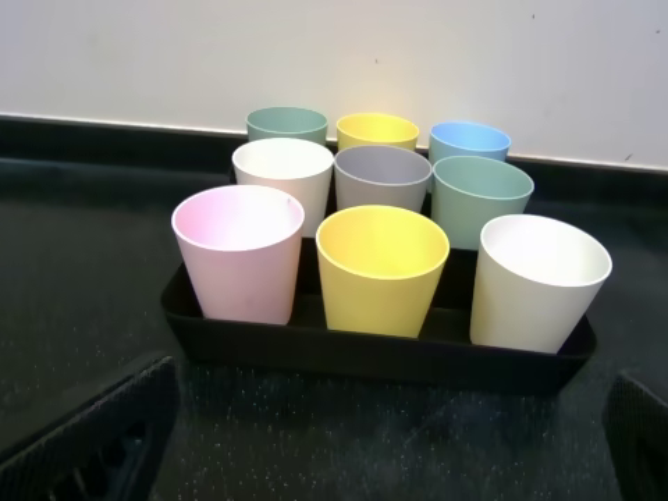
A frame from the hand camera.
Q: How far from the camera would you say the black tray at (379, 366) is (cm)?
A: 27.7
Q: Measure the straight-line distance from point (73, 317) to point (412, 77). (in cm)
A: 35.1
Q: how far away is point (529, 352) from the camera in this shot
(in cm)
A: 25.0
